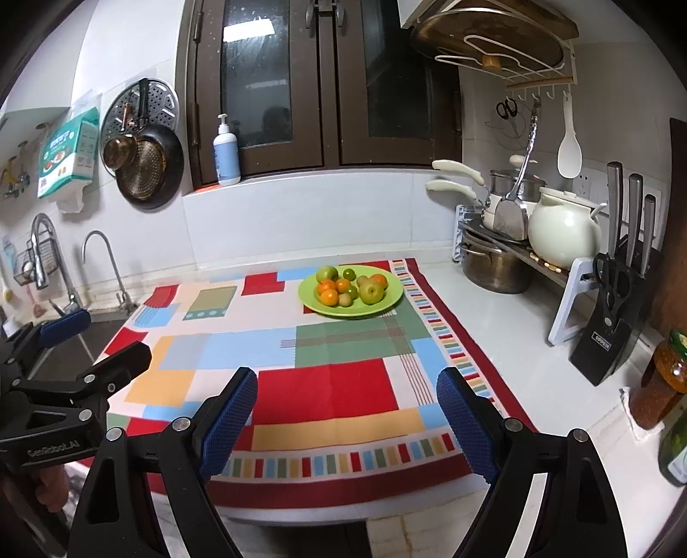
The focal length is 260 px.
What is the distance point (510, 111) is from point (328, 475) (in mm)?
808

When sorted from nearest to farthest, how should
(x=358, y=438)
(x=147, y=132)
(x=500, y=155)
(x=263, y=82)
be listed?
1. (x=358, y=438)
2. (x=147, y=132)
3. (x=263, y=82)
4. (x=500, y=155)

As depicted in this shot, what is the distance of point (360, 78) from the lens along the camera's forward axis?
518 mm

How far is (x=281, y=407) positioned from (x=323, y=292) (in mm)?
258

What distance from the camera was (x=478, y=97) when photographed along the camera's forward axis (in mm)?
497

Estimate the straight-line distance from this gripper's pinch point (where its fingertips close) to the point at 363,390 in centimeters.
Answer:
23.1

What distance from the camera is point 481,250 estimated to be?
53.9cm

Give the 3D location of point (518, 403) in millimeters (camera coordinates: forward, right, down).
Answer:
(285, 235, 149)

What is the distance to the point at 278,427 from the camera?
0.287 meters

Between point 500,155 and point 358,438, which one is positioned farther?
point 500,155

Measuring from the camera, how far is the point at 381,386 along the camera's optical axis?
13.58 inches

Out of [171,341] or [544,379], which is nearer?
[544,379]

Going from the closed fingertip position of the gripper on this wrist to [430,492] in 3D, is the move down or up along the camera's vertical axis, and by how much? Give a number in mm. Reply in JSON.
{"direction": "down", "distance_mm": 164}

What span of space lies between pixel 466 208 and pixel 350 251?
33.1 centimetres

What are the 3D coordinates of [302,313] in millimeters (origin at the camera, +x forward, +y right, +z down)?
(510, -89, 37)

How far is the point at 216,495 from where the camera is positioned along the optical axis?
0.197 m

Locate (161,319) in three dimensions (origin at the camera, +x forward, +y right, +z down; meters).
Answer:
(0.502, -0.433, 0.057)

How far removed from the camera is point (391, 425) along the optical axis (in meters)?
0.286

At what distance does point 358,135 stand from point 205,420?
0.702 m

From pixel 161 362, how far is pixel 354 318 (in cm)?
37.3

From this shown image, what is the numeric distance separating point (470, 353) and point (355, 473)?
261 millimetres

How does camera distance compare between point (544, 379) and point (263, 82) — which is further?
point (263, 82)

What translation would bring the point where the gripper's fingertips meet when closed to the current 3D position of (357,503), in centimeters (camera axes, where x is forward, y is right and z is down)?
(7.2, 0.8, 16.9)

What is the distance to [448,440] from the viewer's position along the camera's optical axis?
10.17 inches

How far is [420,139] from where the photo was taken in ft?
2.031

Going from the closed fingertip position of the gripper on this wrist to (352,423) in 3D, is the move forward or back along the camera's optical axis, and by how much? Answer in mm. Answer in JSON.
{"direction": "forward", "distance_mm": 163}

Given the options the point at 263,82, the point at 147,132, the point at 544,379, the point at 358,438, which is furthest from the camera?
the point at 263,82
